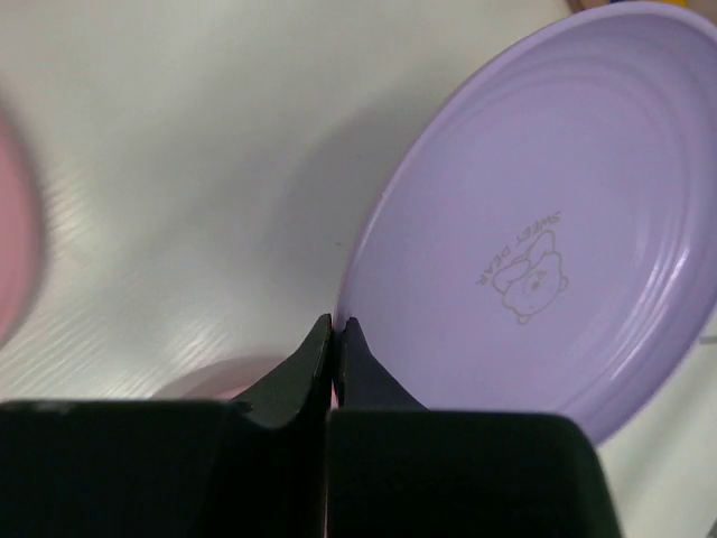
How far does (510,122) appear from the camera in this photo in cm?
14.3

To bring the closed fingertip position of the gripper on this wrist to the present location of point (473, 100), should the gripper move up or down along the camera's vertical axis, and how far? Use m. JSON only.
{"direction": "up", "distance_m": 0.070}

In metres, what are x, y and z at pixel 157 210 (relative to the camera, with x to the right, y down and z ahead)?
(-0.116, -0.036, 0.253)

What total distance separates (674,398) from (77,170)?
0.719 meters

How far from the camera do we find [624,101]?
0.510 feet

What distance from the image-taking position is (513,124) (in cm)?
14.4

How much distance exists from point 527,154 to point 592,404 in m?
0.136

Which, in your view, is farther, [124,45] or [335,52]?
[335,52]

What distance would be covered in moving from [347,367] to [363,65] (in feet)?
0.856

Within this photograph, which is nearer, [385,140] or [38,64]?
[38,64]

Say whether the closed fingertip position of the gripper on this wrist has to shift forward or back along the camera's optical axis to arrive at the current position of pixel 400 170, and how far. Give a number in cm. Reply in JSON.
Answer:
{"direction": "back", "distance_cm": 2.4}

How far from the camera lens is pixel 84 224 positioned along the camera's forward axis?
23.7cm

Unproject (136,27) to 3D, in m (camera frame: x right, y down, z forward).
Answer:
(-0.120, -0.132, 0.235)

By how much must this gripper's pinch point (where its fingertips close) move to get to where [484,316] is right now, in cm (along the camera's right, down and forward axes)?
(5.8, 0.1, 3.1)

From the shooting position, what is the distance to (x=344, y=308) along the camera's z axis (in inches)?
5.35

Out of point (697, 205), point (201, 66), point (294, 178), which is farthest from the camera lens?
point (294, 178)

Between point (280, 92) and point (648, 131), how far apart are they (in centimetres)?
20.4

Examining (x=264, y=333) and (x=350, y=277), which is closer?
(x=350, y=277)

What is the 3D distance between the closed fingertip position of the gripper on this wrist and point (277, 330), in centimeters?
15.8

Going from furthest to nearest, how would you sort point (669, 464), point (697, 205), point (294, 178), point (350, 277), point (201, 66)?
point (669, 464), point (294, 178), point (201, 66), point (697, 205), point (350, 277)

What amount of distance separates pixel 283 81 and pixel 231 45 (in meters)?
0.036

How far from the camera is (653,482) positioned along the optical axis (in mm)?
596

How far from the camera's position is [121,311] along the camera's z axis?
9.91 inches

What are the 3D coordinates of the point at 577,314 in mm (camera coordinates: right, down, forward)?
(101, 19, 199)

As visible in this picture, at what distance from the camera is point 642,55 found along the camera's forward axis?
0.144 meters

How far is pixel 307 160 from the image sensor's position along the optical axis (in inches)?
11.49

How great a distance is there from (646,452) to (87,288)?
26.34 inches
